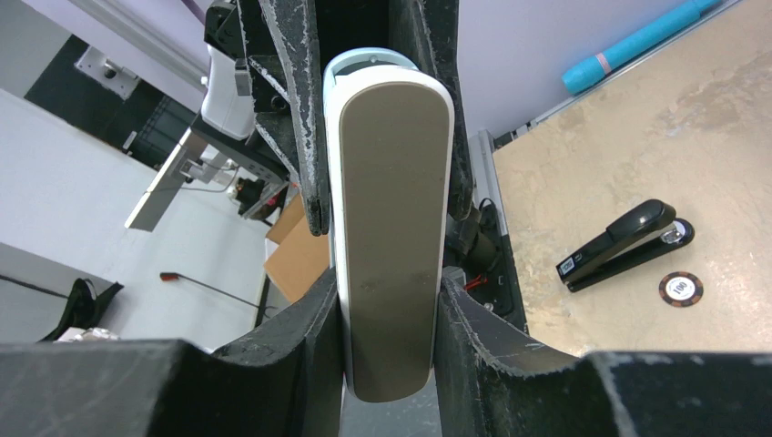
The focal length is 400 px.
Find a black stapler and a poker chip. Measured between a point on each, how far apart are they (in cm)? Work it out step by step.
Black stapler: at (647, 232), depth ≈ 43.0 cm
Poker chip: at (679, 286), depth ≈ 42.6 cm
Gap across the image ≈ 6.7 cm
Depth gap = 43.0 − 42.6 = 0.4 cm
Straight-line distance = √(gap across the image² + depth gap²) = √(6.7² + 0.4²) = 6.7 cm
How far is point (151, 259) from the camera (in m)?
2.470
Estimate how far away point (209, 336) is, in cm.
252.3
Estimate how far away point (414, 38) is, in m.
0.110
